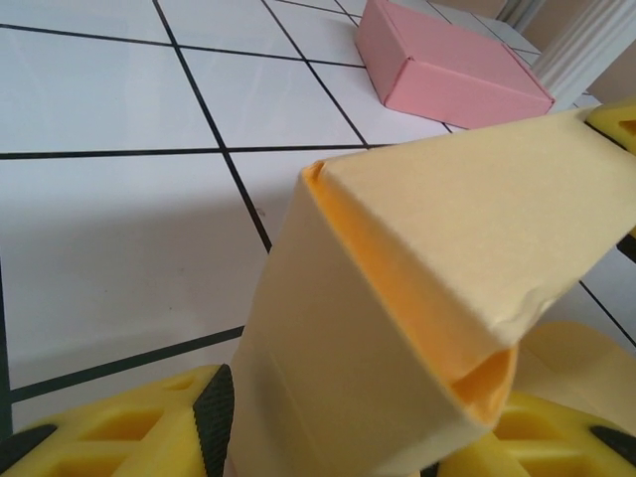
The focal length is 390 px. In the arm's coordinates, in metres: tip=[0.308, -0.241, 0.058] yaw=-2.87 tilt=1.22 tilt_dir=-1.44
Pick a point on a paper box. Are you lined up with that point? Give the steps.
Paper box: at (420, 253)
Spot straight below the gripper: (322, 383)
Gap right in the image ≈ -0.005 m, after correcting for the viewing angle (in raw pixels, the point is right of the landing spot)
Gap up in the image ≈ -0.001 m
Image right, in the arm's axes = (cos(yaw), sin(yaw)) = (cos(-2.87), sin(-2.87)) = (-0.963, -0.268)
Image up, in the arm's axes = (-sin(yaw), cos(yaw)) = (0.268, -0.963)
Move = gap right × image right + gap up × image up = -0.005 × (-0.963, -0.268) + (-0.001) × (0.268, -0.963) = (0.005, 0.002) m
Target = tip + move = (0.308, -0.241) + (0.005, 0.002) = (0.313, -0.239) m
Distance to move = √(0.005² + 0.002²) = 0.005 m
Lined up (within 0.02 m)? 0.005 < 0.02, so yes
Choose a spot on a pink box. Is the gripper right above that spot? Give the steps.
Pink box: at (435, 70)
Spot straight below the gripper: (322, 383)
Gap right in the image ≈ 0.093 m
Gap up in the image ≈ 0.249 m
Image right, in the arm's axes = (cos(yaw), sin(yaw)) = (cos(-2.87), sin(-2.87)) = (-0.963, -0.268)
Image up, in the arm's axes = (-sin(yaw), cos(yaw)) = (0.268, -0.963)
Move = gap right × image right + gap up × image up = 0.093 × (-0.963, -0.268) + 0.249 × (0.268, -0.963) = (-0.023, -0.265) m
Target = tip + move = (0.308, -0.241) + (-0.023, -0.265) = (0.285, -0.506) m
Distance to move = √((-0.023)² + (-0.265)²) = 0.266 m
Lined up (within 0.02 m)? 0.266 ≥ 0.02, so no
